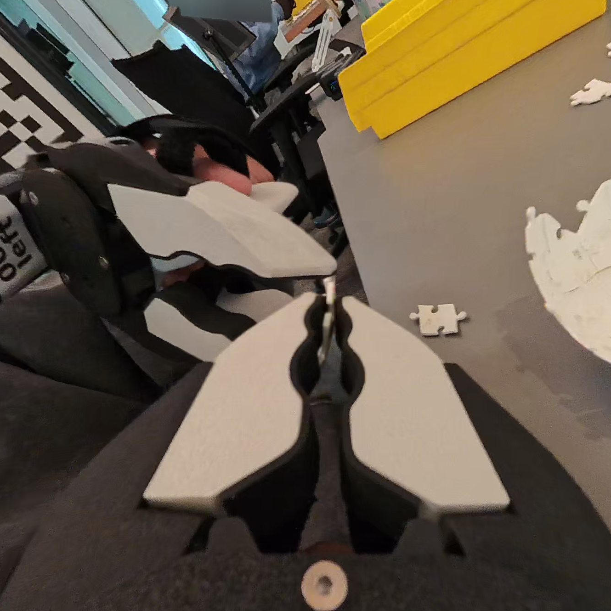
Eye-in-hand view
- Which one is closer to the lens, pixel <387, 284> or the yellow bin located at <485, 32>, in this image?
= pixel <387, 284>
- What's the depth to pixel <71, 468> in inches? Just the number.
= 12.7
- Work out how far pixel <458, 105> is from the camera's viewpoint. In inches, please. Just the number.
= 18.1
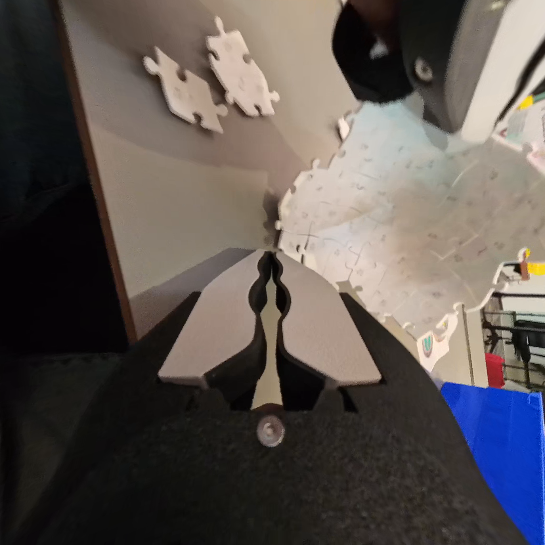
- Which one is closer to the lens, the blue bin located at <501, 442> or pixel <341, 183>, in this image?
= pixel <341, 183>
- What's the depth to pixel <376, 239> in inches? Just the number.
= 6.6
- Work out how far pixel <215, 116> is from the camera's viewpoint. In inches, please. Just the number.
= 5.0
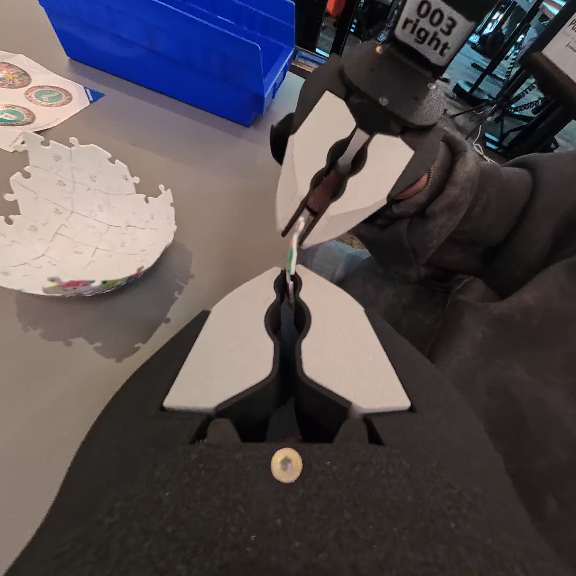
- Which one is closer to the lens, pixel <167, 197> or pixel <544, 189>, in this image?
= pixel <167, 197>
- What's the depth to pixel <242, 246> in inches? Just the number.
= 11.0
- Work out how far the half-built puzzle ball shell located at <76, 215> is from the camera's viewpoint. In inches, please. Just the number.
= 8.7
